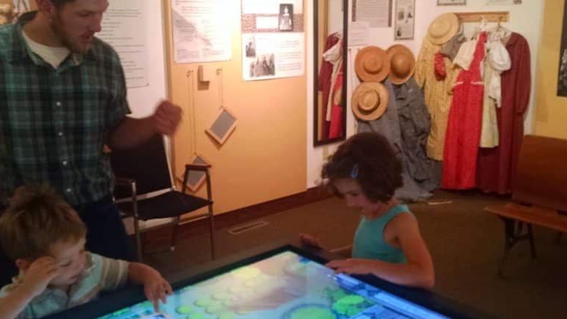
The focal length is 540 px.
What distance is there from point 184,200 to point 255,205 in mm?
1100

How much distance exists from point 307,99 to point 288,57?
1.40 feet

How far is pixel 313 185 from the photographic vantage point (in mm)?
4763

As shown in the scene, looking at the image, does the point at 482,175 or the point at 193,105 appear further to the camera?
the point at 482,175

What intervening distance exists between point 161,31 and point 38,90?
221 cm

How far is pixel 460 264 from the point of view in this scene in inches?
137

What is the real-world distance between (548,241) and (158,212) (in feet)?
8.84

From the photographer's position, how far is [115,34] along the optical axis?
11.0ft

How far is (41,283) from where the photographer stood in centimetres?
117

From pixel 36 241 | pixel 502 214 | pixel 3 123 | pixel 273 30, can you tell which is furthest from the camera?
pixel 273 30

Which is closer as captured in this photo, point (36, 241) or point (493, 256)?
point (36, 241)

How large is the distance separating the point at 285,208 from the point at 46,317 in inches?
132

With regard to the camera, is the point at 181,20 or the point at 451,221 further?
the point at 451,221

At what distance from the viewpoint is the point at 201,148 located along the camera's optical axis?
12.8 feet

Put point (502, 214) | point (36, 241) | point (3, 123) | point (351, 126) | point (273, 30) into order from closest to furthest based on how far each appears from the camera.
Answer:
point (36, 241) < point (3, 123) < point (502, 214) < point (273, 30) < point (351, 126)

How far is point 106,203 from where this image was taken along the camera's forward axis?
1660 mm

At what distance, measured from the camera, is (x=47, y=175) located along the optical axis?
1.52m

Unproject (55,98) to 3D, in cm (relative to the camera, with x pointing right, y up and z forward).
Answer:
(-64, 17, 150)

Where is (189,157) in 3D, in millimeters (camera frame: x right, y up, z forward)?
(-671, 14, 3852)

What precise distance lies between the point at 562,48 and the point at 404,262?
3563 mm

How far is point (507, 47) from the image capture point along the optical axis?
4578 millimetres

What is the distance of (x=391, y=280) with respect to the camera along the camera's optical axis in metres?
1.43

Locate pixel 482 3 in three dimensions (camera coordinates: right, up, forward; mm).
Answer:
(1776, 1397, 4871)
